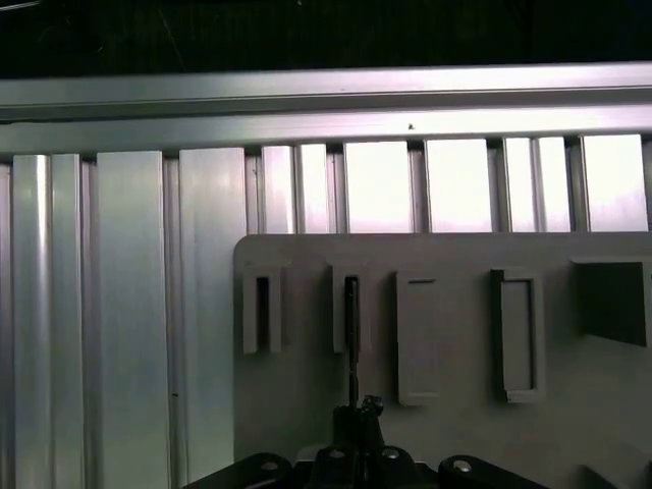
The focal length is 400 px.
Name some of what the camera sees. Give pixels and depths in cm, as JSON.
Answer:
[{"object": "tray", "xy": [448, 255], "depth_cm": 18.5}, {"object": "ram", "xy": [352, 326], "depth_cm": 17.0}]

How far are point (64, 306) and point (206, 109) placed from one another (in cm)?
11.4

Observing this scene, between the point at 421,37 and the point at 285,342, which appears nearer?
the point at 285,342

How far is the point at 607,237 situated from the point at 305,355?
0.508 feet

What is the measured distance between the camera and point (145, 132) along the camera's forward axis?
19.1 cm

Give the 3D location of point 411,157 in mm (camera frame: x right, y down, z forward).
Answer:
(42, -45, 197)

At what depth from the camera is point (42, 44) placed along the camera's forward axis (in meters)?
0.960

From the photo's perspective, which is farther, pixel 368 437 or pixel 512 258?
pixel 512 258

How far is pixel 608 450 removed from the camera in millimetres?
187

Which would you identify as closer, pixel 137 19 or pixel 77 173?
pixel 77 173

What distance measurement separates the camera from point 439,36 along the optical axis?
1.001 m

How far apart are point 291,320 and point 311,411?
42mm

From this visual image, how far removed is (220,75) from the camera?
19.3 centimetres

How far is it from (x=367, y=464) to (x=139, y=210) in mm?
148

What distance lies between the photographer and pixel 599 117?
0.199 meters

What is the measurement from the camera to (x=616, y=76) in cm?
19.9

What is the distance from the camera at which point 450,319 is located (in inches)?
7.28

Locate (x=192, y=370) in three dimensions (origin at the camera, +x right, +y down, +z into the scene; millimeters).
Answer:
(-62, 56, 187)
